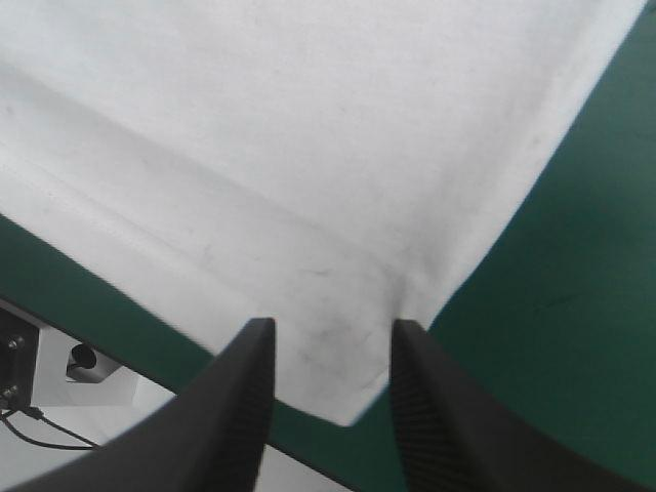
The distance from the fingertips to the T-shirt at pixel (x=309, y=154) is 2 inches.
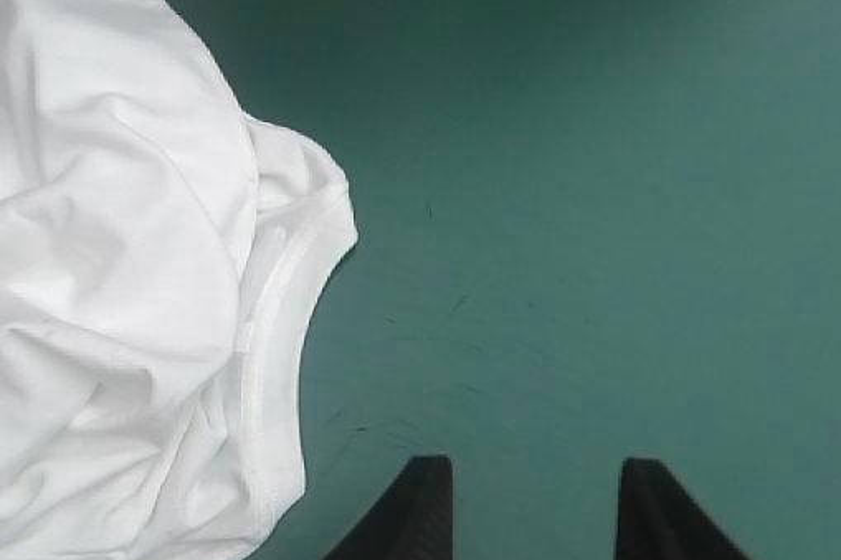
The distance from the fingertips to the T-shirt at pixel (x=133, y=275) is 11 inches.
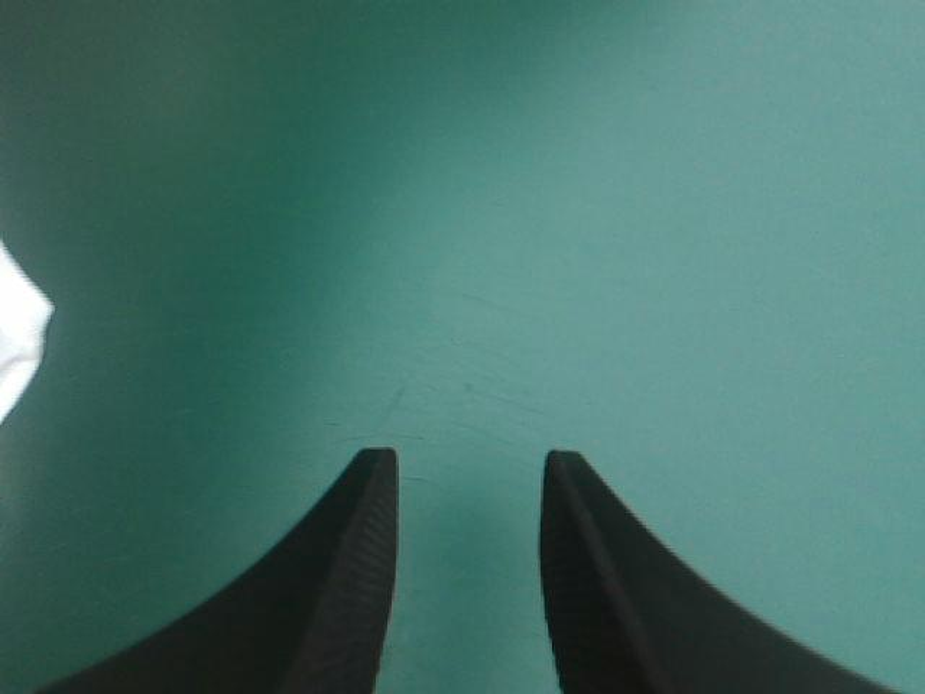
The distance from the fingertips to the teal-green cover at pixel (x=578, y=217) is 12 inches.
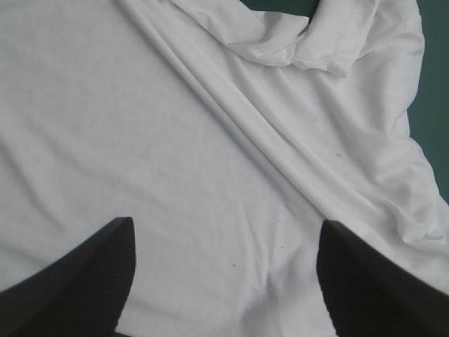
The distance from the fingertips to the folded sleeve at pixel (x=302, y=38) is 12 inches.
